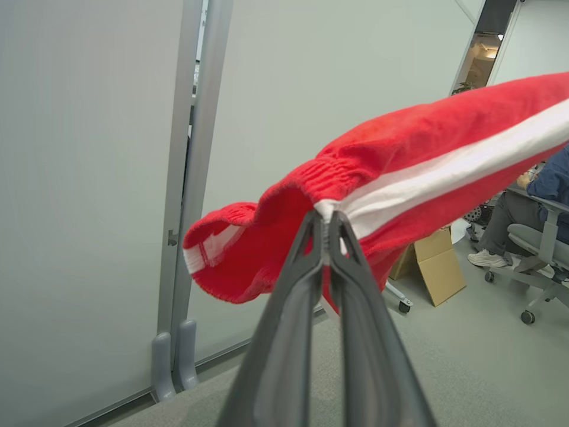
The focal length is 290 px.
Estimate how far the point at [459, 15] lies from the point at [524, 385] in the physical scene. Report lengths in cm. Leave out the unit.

127.2

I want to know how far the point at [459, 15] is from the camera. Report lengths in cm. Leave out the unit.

71.5

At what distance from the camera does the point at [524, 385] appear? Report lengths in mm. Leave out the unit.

950

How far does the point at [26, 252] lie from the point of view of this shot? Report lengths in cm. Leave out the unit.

41.1

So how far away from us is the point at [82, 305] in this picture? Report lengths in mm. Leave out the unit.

497

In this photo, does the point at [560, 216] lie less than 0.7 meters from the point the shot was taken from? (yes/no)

No.

